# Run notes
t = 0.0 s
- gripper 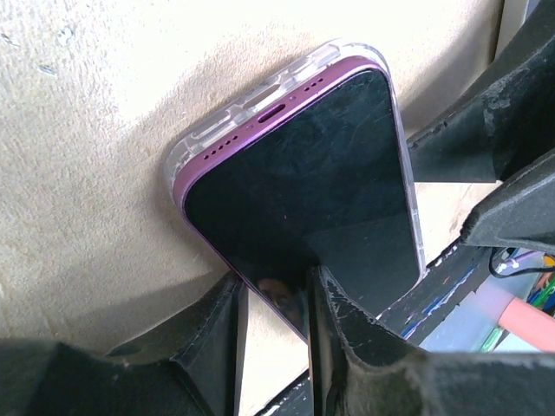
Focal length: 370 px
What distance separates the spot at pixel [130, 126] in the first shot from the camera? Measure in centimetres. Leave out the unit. 9.9
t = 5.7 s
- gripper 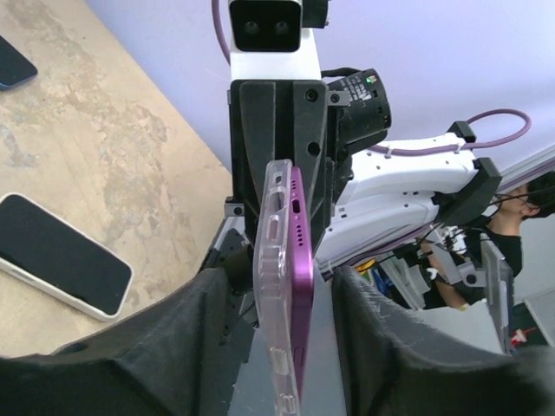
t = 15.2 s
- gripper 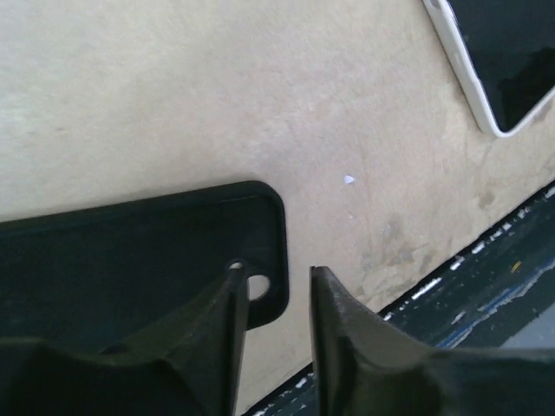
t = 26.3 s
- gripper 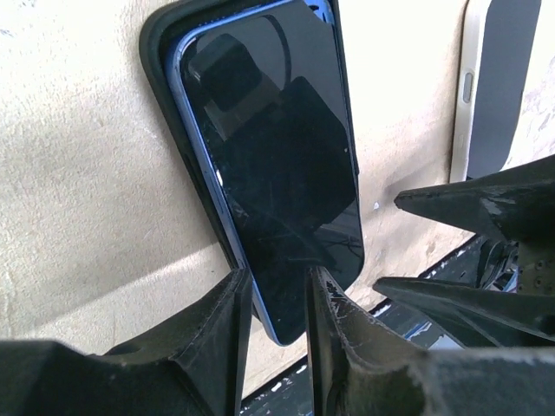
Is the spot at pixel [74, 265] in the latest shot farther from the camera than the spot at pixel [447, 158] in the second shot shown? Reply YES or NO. NO
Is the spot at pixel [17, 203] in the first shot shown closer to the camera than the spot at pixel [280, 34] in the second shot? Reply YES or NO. YES
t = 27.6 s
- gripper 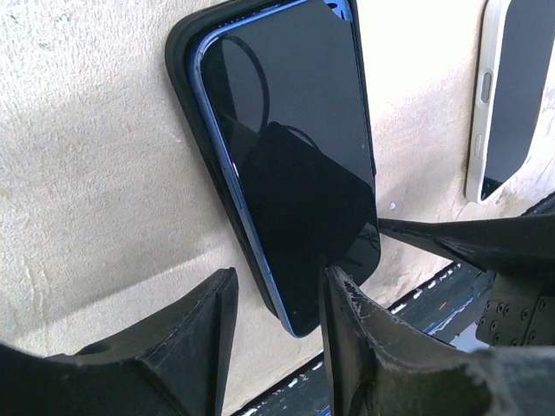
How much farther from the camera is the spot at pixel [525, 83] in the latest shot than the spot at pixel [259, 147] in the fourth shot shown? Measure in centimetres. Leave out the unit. 9.9
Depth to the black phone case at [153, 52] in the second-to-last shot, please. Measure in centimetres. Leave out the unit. 11.0
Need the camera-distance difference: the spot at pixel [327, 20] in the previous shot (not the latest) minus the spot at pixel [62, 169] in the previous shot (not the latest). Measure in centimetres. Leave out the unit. 2.0
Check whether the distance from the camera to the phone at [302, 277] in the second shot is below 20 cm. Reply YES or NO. YES
